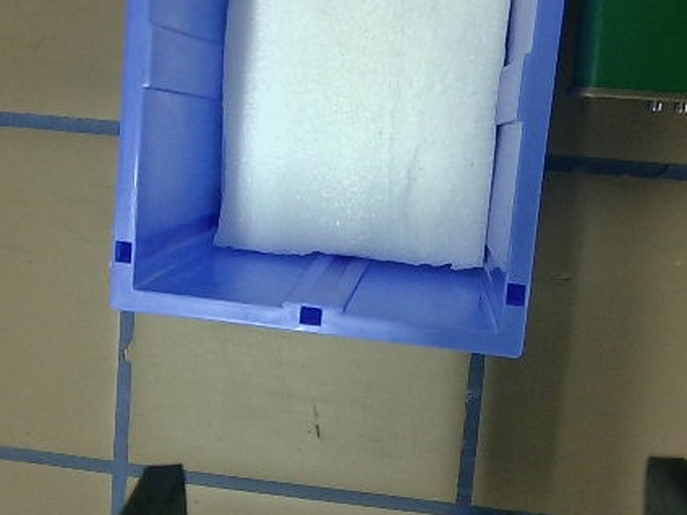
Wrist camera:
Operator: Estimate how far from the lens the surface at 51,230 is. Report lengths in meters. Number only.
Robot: 0.508
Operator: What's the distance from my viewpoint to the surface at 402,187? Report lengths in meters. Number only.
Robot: 0.442
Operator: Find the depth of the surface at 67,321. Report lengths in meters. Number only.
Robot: 0.518
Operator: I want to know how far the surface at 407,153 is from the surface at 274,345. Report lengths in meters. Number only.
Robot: 0.160
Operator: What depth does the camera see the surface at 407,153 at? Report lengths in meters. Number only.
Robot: 0.439
